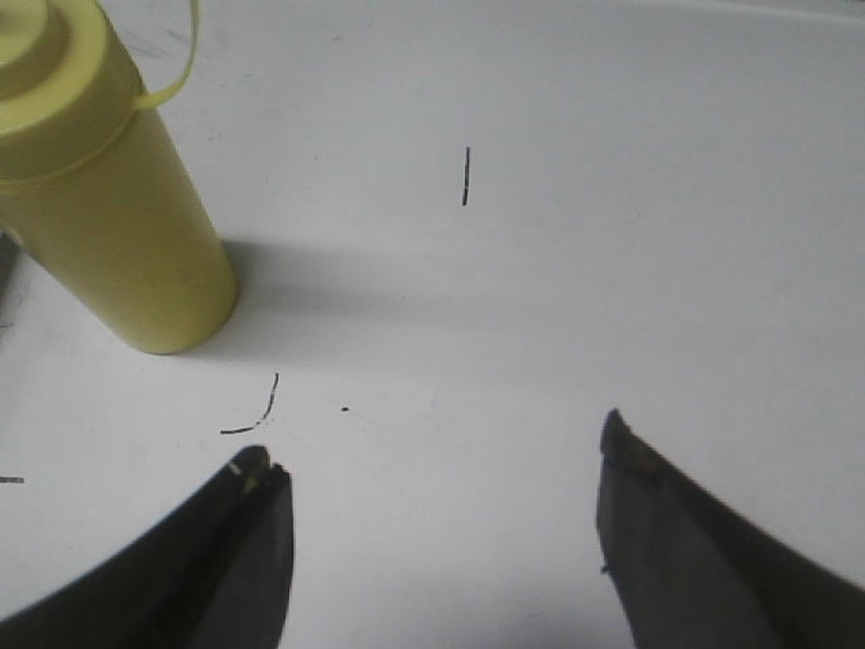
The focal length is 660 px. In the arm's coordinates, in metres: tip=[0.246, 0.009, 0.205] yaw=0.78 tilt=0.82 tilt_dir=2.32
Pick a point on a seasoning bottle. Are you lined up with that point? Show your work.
Seasoning bottle: pixel (108, 203)
Going straight down, the gripper lands at: (429, 579)
Gap right in the picture ~ -0.101 m
Gap up in the picture ~ 0.100 m
Picture right, in the arm's axes = (cos(yaw), sin(yaw)) = (cos(0.78), sin(0.78)) = (0.711, 0.703)
Picture up, in the arm's axes = (-sin(yaw), cos(yaw)) = (-0.703, 0.711)
Move = gap right * picture right + gap up * picture up = -0.101 * (0.711, 0.703) + 0.100 * (-0.703, 0.711) = (-0.142, 0.000) m
Goal = tip + move = (0.246, 0.009) + (-0.142, 0.000) = (0.104, 0.009) m
Length of the move = sqrt((-0.142)**2 + 0.000**2) = 0.142 m
Lined up (within 0.02 m)? 0.142 >= 0.02, so no
